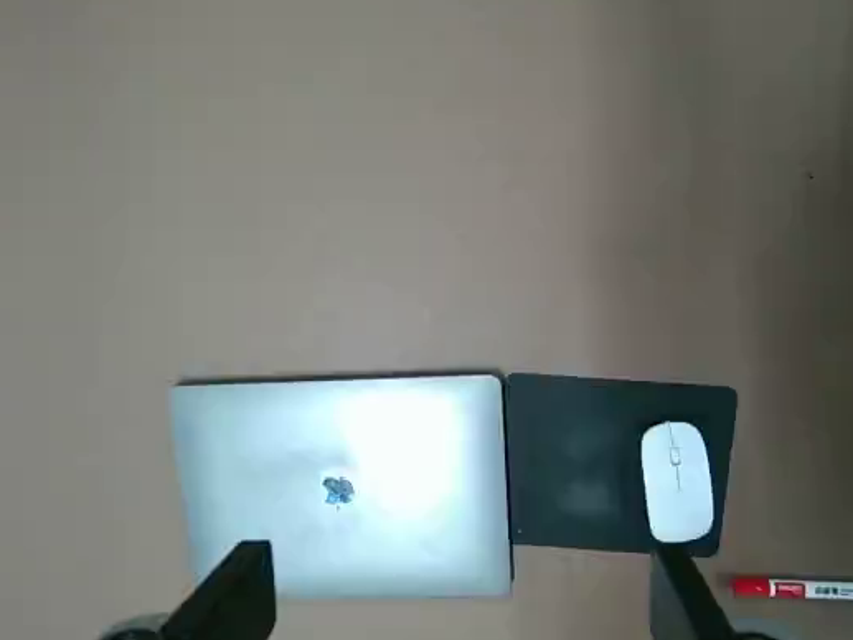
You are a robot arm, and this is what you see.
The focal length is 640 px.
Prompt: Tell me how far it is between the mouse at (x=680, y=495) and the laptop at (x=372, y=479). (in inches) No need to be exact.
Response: Roughly 11 inches.

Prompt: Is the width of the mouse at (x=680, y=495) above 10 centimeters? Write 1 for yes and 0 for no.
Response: 0

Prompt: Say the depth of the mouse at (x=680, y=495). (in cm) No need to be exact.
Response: Roughly 56 centimeters.

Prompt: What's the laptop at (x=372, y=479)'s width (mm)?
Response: Roughly 210 millimeters.

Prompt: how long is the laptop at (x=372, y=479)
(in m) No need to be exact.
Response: Roughly 0.30 meters.

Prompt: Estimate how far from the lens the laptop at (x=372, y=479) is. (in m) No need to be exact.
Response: Roughly 0.59 meters.

